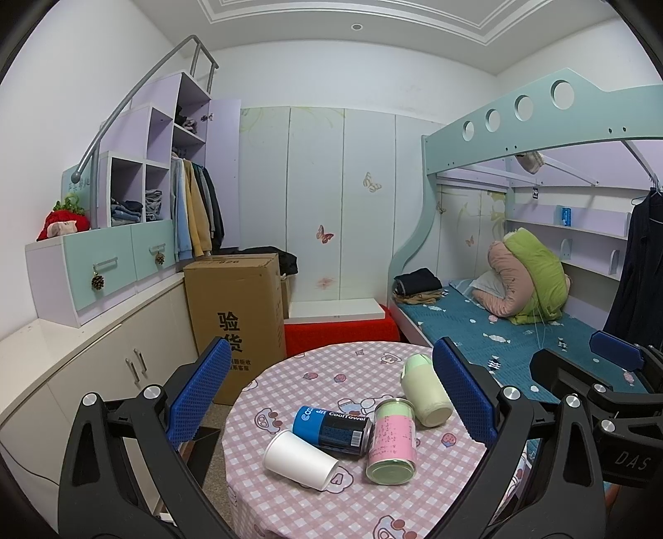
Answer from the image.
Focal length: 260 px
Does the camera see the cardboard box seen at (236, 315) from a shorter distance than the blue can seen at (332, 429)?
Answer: no
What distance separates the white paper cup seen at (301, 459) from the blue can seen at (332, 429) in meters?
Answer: 0.069 metres
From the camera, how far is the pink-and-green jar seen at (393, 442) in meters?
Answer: 0.273 metres
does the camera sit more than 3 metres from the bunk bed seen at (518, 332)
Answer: no
